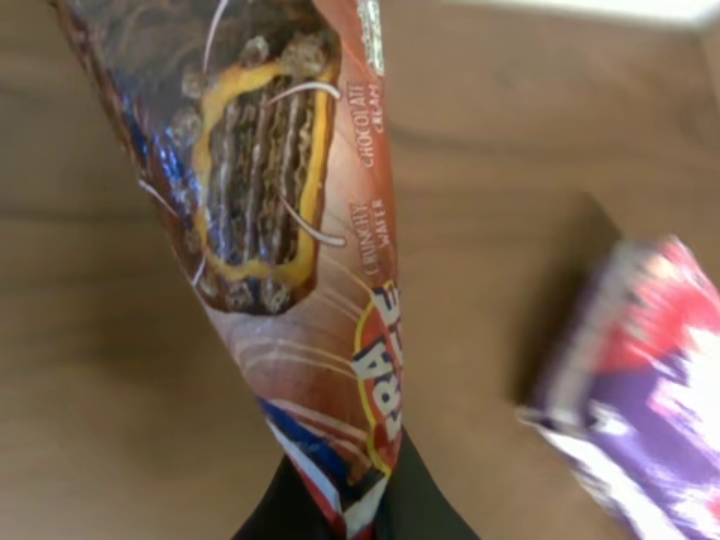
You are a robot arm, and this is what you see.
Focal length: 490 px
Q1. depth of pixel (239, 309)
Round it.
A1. Pixel (239, 309) sits about 3 inches away.

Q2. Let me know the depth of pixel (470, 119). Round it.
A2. 11 inches from the camera.

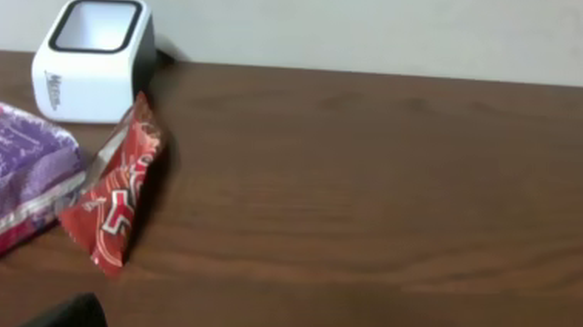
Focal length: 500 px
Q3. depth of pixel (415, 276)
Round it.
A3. Pixel (415, 276) sits about 13 inches away.

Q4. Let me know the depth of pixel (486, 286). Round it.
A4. 13 inches from the camera.

